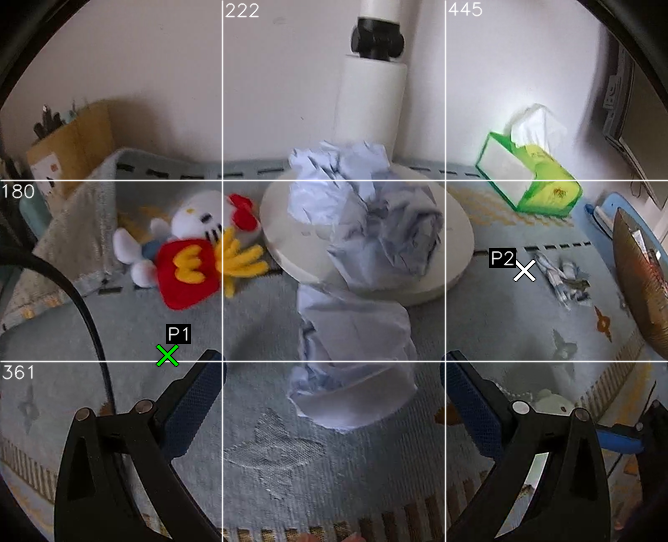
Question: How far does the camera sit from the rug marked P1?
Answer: 0.111 m.

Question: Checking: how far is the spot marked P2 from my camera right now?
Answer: 0.171 m.

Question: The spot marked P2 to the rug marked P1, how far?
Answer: 0.259 m.

